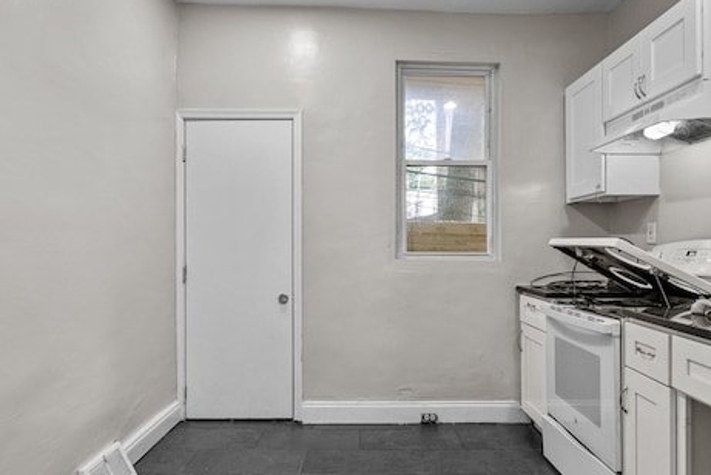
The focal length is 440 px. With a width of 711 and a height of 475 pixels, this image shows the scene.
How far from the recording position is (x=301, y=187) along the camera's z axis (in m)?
3.15

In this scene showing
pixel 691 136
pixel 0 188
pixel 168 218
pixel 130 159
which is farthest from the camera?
pixel 168 218

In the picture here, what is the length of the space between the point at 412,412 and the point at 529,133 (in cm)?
219

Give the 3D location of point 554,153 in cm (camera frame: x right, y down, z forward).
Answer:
(146, -61, 316)

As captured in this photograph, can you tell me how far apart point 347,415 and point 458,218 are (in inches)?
65.1

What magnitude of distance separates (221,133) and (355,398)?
2.13 metres

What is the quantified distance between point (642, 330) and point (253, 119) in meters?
2.68

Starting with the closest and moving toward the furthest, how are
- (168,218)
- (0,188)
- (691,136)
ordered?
(0,188) → (691,136) → (168,218)

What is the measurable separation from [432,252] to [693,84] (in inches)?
71.8

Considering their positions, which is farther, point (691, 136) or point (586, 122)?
point (586, 122)

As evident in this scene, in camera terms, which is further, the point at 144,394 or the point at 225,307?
the point at 225,307

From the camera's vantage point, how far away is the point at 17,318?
5.61 feet

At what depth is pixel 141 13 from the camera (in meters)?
2.67

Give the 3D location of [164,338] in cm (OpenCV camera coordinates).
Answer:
(-127, 68, 293)

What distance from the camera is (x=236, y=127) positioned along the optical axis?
318 cm

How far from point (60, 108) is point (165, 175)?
1.03m

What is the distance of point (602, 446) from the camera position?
1889 mm

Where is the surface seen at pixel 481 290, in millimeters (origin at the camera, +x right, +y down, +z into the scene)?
(927, 391, 3140)

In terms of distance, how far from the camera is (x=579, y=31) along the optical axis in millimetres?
3192

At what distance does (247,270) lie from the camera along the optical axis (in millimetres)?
3168

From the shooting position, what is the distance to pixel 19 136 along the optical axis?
5.69 feet

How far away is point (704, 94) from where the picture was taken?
5.86 ft

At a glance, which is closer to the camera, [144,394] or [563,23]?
[144,394]
